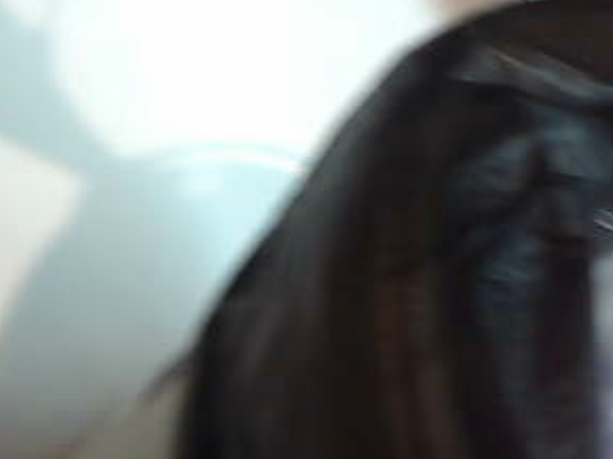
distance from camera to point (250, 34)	58.7 cm.
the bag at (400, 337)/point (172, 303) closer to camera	The bag at (400, 337).
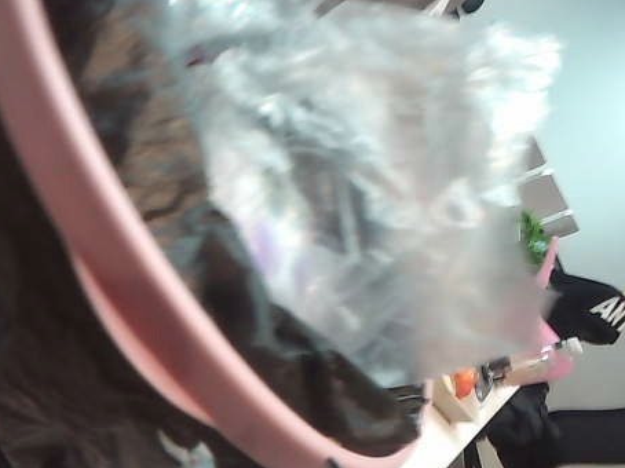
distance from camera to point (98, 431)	15.6 cm.
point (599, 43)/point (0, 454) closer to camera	Point (0, 454).
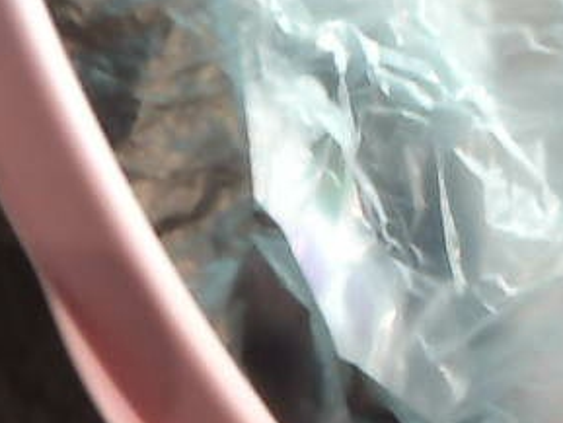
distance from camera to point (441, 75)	18.6 cm.
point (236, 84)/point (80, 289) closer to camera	Point (80, 289).
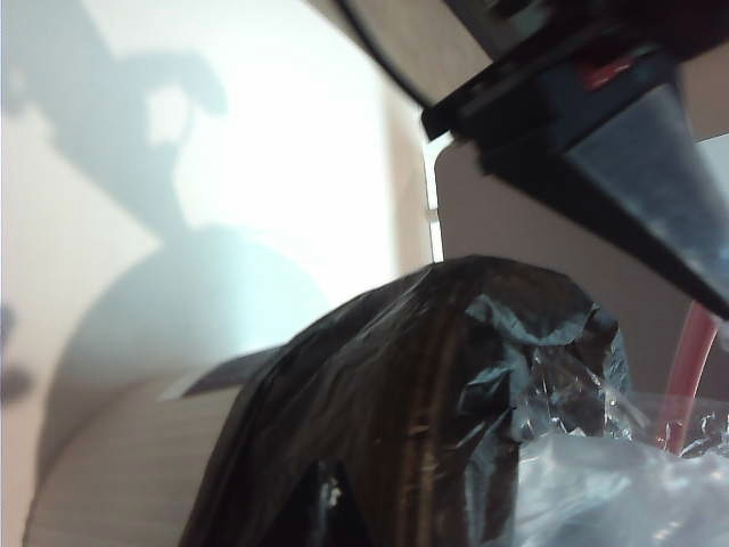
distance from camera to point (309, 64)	61.6 cm.
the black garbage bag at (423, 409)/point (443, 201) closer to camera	The black garbage bag at (423, 409).
